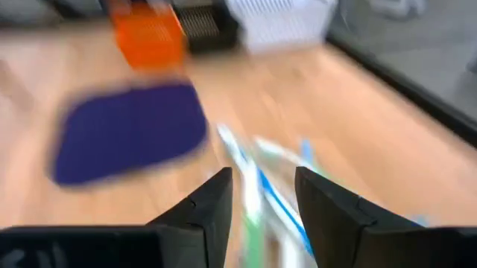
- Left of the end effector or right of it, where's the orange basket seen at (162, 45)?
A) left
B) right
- A
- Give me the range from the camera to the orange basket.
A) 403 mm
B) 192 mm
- A
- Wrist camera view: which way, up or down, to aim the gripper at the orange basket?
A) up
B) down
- A
